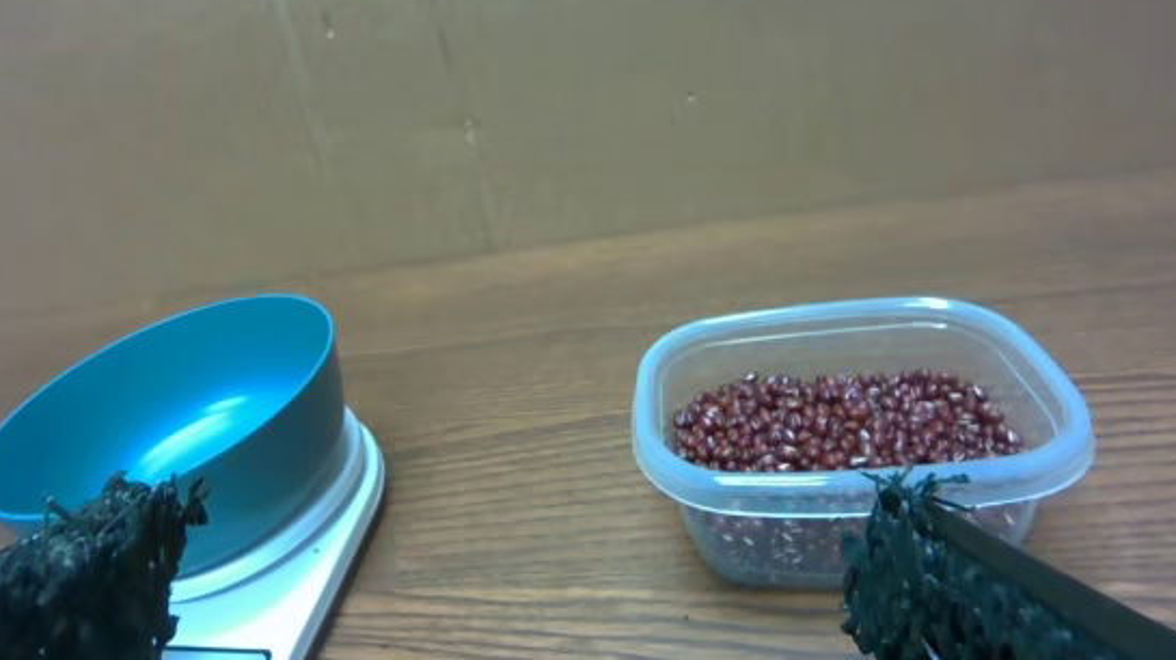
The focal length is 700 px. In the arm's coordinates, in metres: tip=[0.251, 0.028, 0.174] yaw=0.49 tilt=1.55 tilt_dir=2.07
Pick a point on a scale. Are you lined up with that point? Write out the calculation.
Scale: pixel (253, 607)
Going straight down, the gripper lands: below the image
Offset right in the image ≈ -0.157 m
Offset up in the image ≈ 0.138 m
Image right, in the arm's axes = (cos(yaw), sin(yaw)) = (cos(0.49), sin(0.49)) = (0.882, 0.471)
Image up, in the arm's axes = (-sin(yaw), cos(yaw)) = (-0.471, 0.882)
Move = offset right · image right + offset up · image up = -0.157 · (0.882, 0.471) + 0.138 · (-0.471, 0.882) = (-0.203, 0.048) m
New position = tip + move = (0.251, 0.028) + (-0.203, 0.048) = (0.048, 0.076) m
Length of the move = √((-0.203)² + 0.048²) = 0.209 m
Lined up (within 0.02 m)? 0.209 ≥ 0.02, so no
